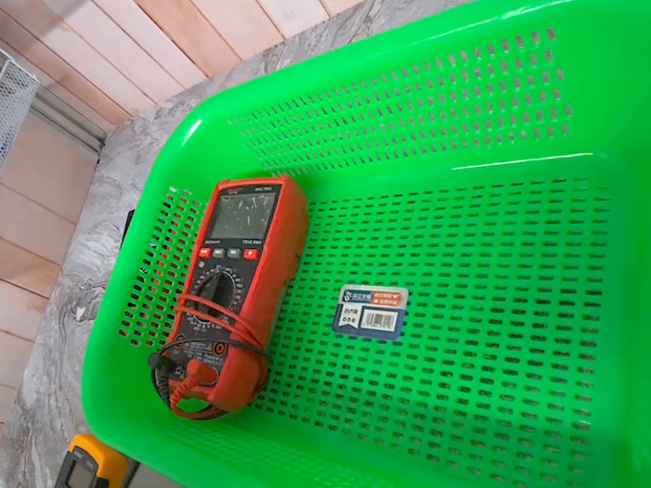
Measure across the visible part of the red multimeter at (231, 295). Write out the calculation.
Actual size ≈ 7.8 cm
Endpoints: (187, 279), (276, 312)
Size in the image = sqrt((276 - 187)^2 + (312 - 279)^2) = 95 px
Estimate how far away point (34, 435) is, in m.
0.594
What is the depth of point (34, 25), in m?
0.671
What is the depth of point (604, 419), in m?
0.237
